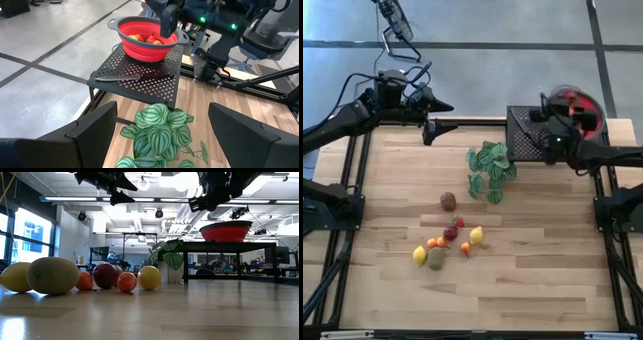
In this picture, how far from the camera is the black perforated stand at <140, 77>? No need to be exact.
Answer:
39cm
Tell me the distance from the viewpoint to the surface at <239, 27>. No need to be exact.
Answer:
28cm
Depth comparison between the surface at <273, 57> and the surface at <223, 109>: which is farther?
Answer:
the surface at <273, 57>
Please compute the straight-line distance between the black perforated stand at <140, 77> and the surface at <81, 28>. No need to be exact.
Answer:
276cm
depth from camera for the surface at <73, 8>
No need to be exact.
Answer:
323cm
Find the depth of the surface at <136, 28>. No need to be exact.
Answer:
52cm
